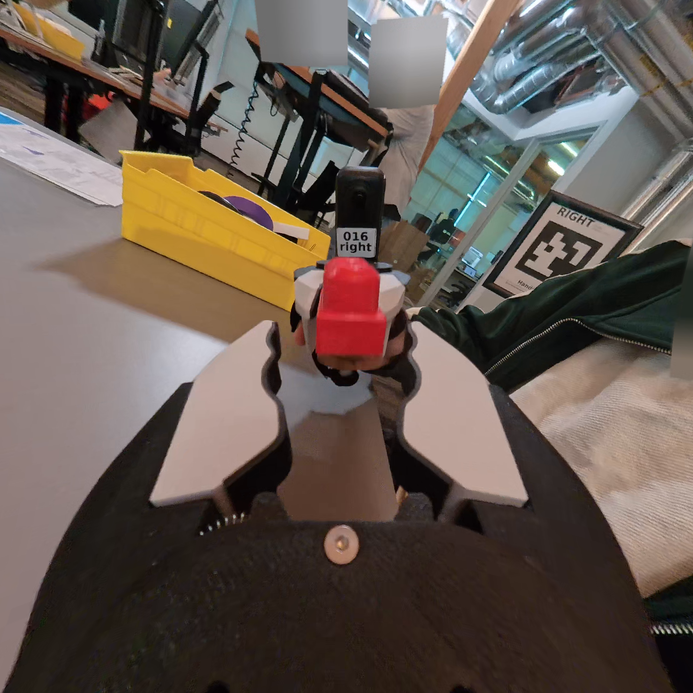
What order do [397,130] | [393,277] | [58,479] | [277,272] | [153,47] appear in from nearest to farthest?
[58,479]
[393,277]
[277,272]
[153,47]
[397,130]

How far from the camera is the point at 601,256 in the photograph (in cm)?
79.1

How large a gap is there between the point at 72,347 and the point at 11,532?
0.134 metres

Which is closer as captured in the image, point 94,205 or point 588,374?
point 588,374

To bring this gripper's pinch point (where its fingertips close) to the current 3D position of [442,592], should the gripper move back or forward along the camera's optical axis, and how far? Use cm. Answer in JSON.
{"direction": "back", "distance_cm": 10.0}

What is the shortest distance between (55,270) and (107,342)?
0.362 ft

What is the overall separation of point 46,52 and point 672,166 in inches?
167.07

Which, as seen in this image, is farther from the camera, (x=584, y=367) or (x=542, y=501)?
(x=584, y=367)

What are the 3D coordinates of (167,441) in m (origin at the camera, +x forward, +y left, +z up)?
(0.072, 0.045, -0.024)

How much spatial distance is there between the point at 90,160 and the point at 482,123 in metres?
5.272

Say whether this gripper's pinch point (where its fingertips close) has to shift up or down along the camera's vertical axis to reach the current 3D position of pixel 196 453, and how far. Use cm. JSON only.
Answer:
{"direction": "down", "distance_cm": 3.5}

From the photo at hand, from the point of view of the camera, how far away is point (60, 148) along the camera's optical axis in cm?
51.6

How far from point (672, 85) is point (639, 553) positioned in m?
3.249

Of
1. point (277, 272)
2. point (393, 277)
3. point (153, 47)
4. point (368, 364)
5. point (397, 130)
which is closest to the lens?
point (393, 277)

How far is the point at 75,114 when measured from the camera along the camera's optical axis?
7.806 feet

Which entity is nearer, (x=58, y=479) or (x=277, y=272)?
(x=58, y=479)

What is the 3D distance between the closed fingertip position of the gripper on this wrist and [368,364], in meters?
0.135

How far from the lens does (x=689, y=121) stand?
2.068 metres

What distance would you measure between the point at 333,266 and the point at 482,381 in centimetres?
8.1

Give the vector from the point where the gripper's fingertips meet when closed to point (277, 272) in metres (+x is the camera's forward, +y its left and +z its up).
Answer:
(0.272, 0.097, 0.097)

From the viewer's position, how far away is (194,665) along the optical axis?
38 mm

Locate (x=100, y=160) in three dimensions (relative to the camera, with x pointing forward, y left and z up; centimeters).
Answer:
(57.4, 48.6, 36.8)

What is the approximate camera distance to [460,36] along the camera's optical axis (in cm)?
297.0

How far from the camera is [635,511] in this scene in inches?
8.24

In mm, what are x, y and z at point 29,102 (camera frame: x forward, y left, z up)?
(2995, 3267, 2512)

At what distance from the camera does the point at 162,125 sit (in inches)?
118.89

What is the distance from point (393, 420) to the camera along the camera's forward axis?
410 millimetres
